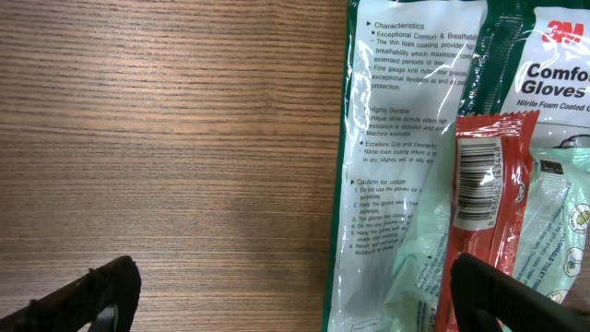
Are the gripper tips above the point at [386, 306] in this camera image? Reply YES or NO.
YES.
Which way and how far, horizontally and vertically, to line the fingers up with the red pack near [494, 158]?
Go 6.7 centimeters right and 3.1 centimeters up.
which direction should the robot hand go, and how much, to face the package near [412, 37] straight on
Needs 4.9 centimeters right and 6.6 centimeters up to point at the package near [412, 37].
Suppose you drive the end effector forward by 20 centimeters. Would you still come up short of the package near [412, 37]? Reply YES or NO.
NO
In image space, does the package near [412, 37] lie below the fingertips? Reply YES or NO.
NO.
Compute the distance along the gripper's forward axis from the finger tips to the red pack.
About 1.9 centimeters.
